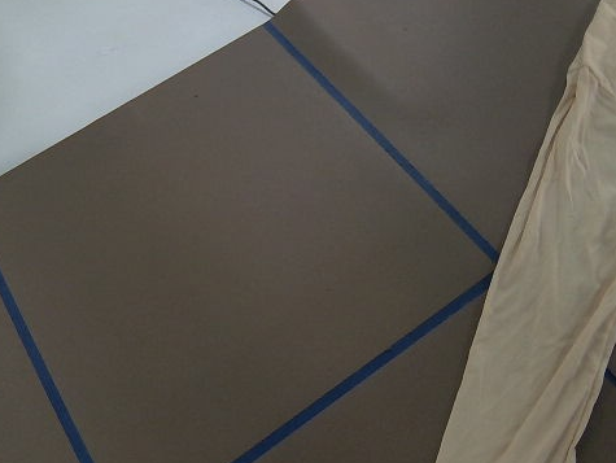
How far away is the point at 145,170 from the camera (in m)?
0.636

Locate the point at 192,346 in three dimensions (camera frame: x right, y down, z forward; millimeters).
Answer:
(-105, 105, 546)

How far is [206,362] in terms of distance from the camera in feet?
1.766

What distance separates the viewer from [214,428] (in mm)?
512

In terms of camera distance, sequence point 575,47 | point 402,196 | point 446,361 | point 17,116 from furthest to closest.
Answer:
1. point 17,116
2. point 575,47
3. point 402,196
4. point 446,361

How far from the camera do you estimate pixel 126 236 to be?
1.974ft

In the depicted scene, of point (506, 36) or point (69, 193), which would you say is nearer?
point (69, 193)

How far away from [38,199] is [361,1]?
437 millimetres

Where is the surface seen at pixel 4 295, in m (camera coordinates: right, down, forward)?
(-0.299, 0.063, 0.580)

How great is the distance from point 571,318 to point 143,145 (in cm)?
45.5

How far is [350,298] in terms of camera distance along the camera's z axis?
55.8cm

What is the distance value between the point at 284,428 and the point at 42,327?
251mm

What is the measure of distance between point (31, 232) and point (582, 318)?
53.2 cm

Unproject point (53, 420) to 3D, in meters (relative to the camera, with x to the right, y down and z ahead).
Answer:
(-0.224, 0.167, 0.522)

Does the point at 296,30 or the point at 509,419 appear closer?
the point at 509,419

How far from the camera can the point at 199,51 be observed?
84.6cm

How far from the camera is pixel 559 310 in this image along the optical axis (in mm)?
538

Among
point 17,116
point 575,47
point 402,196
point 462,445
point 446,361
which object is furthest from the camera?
point 17,116

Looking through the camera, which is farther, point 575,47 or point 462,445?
point 575,47

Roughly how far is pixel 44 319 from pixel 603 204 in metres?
0.541

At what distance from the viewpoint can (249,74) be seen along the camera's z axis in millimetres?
687

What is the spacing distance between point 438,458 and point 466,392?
0.059 m

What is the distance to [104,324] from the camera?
22.07 inches
